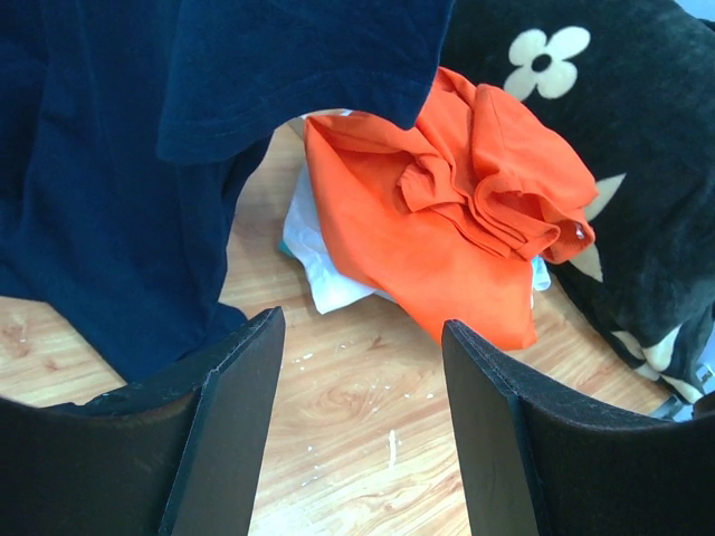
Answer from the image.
Along the gripper's pointing direction, would the orange cloth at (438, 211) lie beyond a 140 mm advance? True or false?
Answer: True.
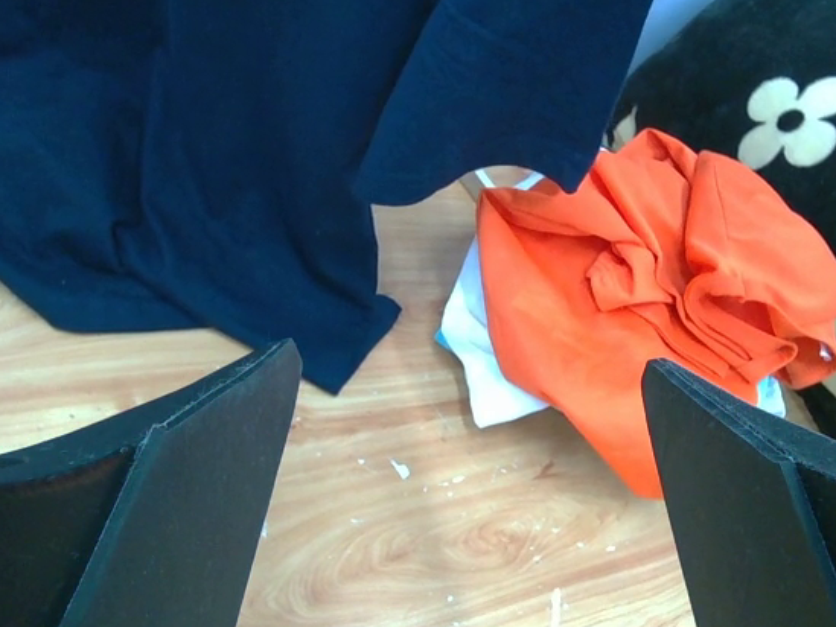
Along the gripper's pointing direction, would the orange cloth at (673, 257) lie beyond a 400 mm advance? True or false?
Answer: False.
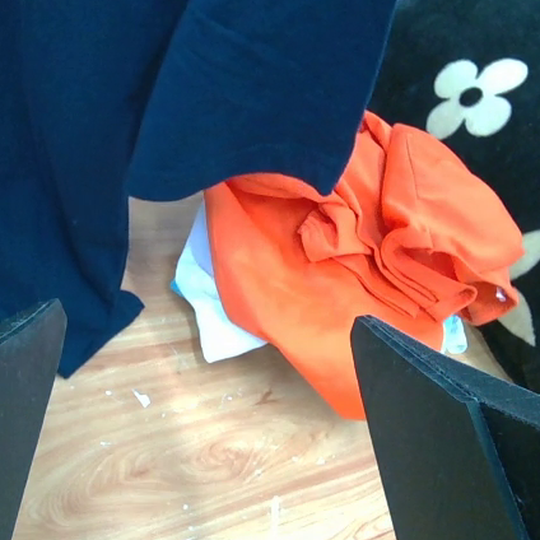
Along the gripper's pointing direction, would the orange cloth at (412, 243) lie beyond a 350 mm advance? True or false?
Answer: False.
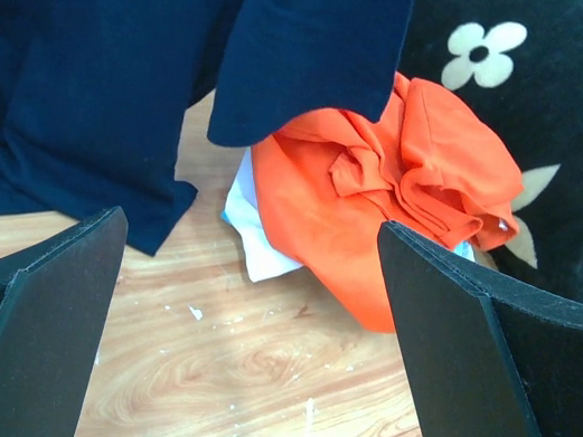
Along the gripper's pointing direction, would the orange cloth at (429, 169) lie beyond a 400 mm advance? True or false?
Answer: False.
